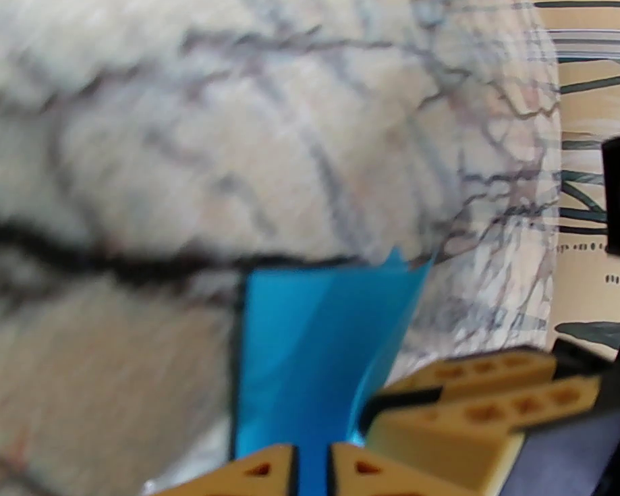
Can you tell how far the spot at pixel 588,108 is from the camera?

Looks like 54.9 cm.

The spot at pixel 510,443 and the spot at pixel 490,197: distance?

It comes to 19.6 cm.

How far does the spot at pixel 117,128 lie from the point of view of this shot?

I'd say 7.5 cm.

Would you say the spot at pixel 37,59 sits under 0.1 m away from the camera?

Yes.

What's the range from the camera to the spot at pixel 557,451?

Depth: 8.3 cm.

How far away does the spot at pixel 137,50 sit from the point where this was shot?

Somewhere near 7.5 cm.

